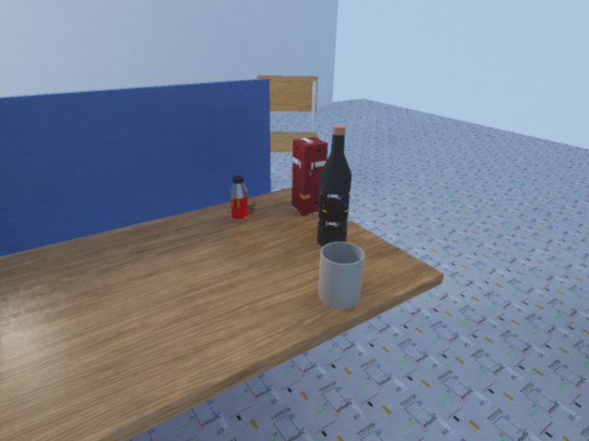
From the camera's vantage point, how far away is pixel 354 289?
2.587 ft

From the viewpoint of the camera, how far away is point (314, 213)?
1186 millimetres

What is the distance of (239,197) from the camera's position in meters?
1.09

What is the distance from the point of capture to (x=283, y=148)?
256.7cm

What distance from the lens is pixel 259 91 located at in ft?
4.42

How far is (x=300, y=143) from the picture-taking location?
1.10m

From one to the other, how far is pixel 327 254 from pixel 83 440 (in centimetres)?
51.0

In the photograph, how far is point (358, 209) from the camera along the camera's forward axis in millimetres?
2824

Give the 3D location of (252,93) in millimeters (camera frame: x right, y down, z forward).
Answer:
(-140, -427, 1337)

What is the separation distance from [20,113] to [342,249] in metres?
0.87

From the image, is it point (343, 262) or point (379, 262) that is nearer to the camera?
point (343, 262)

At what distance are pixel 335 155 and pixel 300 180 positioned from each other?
0.23m

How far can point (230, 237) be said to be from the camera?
3.452 ft

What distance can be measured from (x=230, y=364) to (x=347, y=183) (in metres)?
0.49

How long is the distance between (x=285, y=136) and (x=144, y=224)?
72.52 inches

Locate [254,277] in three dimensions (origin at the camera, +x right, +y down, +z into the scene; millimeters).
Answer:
(-90, 127, 893)

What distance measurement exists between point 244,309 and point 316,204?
1.549 ft

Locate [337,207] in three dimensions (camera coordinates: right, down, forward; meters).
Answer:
(0.103, -0.032, 0.958)

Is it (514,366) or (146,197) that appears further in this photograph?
(514,366)

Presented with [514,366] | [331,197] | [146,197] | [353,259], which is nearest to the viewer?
[353,259]

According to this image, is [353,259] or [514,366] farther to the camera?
[514,366]

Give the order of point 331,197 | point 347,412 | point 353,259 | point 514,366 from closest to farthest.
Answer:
point 353,259
point 331,197
point 347,412
point 514,366

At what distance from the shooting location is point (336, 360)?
156.9 centimetres
